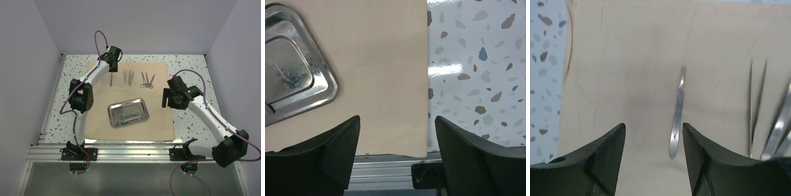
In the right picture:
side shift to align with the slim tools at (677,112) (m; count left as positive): -0.029
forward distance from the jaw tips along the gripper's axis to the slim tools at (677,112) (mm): 59
